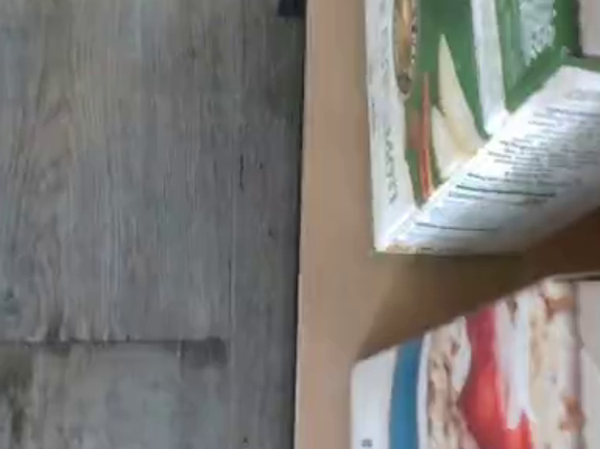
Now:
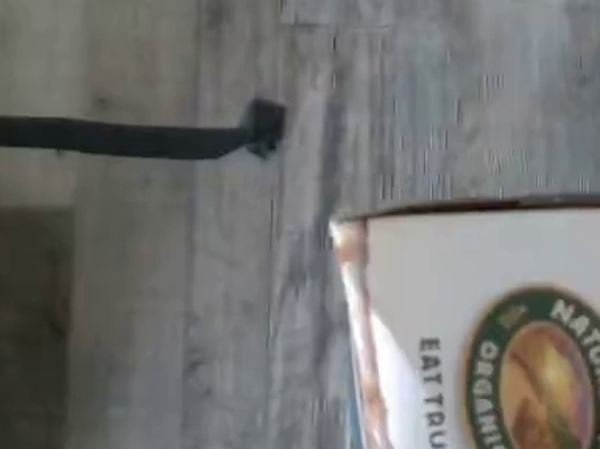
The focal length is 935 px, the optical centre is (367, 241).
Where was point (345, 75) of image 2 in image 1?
out of view
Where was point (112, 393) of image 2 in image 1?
out of view
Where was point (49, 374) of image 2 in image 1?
out of view
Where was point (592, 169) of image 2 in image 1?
[200, 151]
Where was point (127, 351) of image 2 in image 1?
out of view
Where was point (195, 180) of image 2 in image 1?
out of view
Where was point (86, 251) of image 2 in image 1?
out of view
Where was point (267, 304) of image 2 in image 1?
out of view
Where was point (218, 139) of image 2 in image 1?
out of view
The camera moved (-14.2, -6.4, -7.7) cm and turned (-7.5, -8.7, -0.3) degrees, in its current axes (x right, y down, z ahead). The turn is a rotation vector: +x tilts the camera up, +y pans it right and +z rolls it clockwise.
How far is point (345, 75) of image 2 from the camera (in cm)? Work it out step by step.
Match in image 1: out of view, so can't triangulate
Depth by eye ≈ 55.0 cm
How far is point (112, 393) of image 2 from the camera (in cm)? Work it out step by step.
Match in image 1: out of view, so can't triangulate
Depth by eye ≈ 53.3 cm
